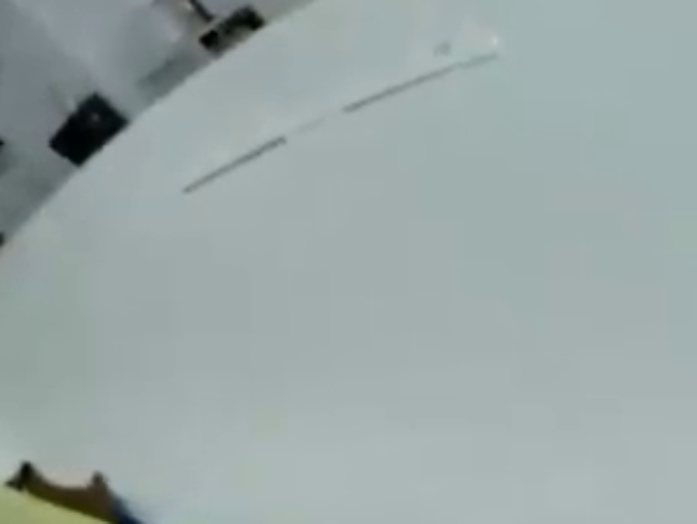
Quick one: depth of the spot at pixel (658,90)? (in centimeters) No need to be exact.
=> 19 cm
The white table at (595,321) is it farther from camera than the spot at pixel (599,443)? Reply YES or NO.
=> YES
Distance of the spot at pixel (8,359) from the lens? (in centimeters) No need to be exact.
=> 49 cm
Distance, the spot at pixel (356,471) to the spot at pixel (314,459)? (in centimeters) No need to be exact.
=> 2 cm
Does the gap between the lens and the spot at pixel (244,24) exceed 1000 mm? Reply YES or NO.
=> YES
